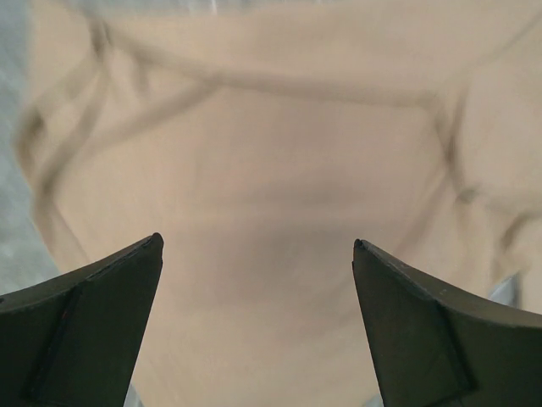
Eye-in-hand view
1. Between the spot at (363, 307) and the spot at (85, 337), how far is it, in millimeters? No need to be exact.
98
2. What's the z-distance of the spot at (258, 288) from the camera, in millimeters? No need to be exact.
300
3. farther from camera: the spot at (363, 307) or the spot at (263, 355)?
spot at (263, 355)
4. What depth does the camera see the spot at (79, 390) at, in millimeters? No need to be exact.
86
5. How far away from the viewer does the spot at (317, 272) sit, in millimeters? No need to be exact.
309
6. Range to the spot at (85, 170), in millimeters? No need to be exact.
272
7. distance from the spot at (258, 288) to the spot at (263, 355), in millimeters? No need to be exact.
63
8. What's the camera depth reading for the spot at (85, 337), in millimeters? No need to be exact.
88
